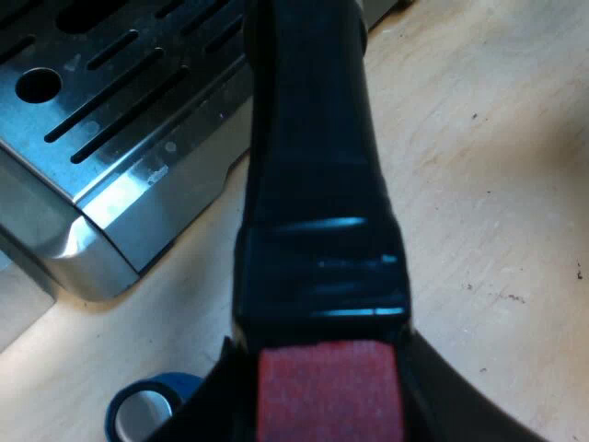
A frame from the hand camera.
I need to know which is nearer the camera, the glossy handle at (313, 230) or the surface at (237, 45). Reply in plain English.
=> The glossy handle at (313, 230), by the look of it.
Find the distance between the surface at (564, 215) and the camera. Reply in plain English.
=> Around 11.8 in.
Check whether the espresso machine at (120, 198) lies at a greater depth than the surface at (304, 19).
=> Yes
Which sits closer to the camera, the surface at (81, 193) or the surface at (114, 48), in this frame? Reply in plain English.
=> The surface at (81, 193) is nearer the lens.
What's the 3D distance the glossy handle at (313, 230) to the surface at (237, 45)? Reply in plain English.
=> 8.0 in
How far is the surface at (510, 206) from where the picture was taken? Reply in plain English.
=> It's roughly 11.8 in from the lens.
What distance is the surface at (565, 272) from the camera at? Reply in plain English.
=> Roughly 11.2 in.
